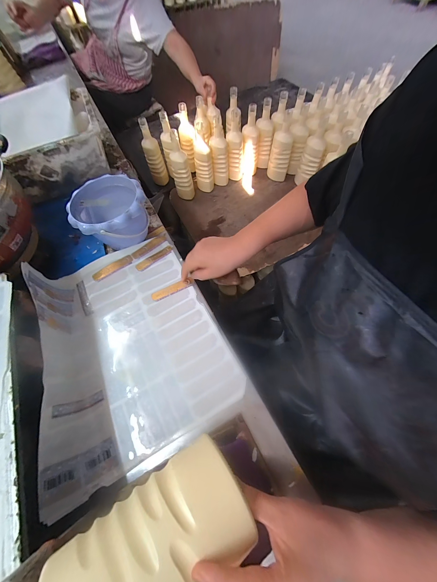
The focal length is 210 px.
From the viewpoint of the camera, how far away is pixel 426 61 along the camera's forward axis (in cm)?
16.6

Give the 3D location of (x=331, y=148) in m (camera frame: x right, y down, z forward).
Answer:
(0.439, -0.556, 0.812)

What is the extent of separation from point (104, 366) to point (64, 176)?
1.729ft

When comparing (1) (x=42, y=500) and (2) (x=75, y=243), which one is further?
(2) (x=75, y=243)

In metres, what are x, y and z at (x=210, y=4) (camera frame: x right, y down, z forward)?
(-0.063, -2.341, 1.705)

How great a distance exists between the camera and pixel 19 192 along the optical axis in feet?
1.28

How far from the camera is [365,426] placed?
0.21 m

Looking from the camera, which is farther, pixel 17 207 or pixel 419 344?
pixel 17 207

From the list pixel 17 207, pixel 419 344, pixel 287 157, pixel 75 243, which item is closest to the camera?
pixel 419 344

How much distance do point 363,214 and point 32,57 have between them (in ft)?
5.91

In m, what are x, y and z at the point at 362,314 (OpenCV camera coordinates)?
(0.134, 0.022, 0.194)

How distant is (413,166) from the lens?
201 millimetres

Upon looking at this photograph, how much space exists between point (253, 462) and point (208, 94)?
1.31 meters

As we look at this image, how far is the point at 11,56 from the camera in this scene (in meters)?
1.05

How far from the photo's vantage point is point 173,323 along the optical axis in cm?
41.4

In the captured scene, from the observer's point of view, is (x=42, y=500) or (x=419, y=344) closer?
(x=419, y=344)

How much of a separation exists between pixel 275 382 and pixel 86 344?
0.36 metres

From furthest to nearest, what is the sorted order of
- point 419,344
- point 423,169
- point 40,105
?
1. point 40,105
2. point 423,169
3. point 419,344

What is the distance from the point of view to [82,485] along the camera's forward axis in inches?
11.89

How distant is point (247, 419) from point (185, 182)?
34.74 inches

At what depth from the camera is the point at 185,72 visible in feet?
3.24

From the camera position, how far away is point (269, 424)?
336mm

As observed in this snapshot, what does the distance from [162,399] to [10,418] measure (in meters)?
0.19
